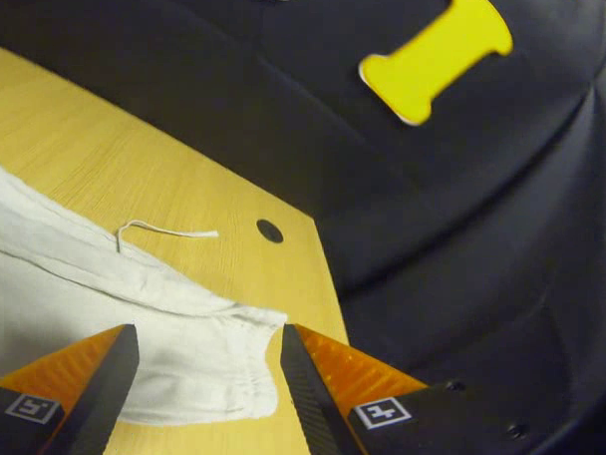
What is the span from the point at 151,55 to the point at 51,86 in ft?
0.671

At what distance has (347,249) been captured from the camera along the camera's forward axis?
71.1 centimetres

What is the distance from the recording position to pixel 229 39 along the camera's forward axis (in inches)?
14.96

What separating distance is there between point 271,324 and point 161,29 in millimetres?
476

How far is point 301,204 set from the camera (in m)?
0.663

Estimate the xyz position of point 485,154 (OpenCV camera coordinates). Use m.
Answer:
(0.410, -0.158, 0.602)

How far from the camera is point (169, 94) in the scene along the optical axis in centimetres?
43.7

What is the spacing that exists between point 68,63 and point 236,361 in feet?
1.825

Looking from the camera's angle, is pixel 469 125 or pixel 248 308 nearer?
pixel 248 308

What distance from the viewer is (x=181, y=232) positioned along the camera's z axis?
14.17 inches

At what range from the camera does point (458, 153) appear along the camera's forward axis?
1.943ft

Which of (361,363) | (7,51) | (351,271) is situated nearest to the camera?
(361,363)

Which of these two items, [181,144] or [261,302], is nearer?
[261,302]

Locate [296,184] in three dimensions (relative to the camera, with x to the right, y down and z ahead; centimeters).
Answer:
(-1.1, -9.5, 61.8)

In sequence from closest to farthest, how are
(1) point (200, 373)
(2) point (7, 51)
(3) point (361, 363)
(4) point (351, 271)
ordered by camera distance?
(3) point (361, 363) < (1) point (200, 373) < (2) point (7, 51) < (4) point (351, 271)

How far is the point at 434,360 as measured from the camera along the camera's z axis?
56.3 centimetres

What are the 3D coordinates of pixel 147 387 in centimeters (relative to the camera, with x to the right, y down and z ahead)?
(-10.4, 14.0, 19.1)

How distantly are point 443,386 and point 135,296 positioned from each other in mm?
247

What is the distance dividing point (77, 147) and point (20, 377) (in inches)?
14.73

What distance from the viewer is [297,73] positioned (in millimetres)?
439

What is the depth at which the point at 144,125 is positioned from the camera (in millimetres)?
490

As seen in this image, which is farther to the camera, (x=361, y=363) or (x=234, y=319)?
(x=234, y=319)

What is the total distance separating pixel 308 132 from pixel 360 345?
1.630ft
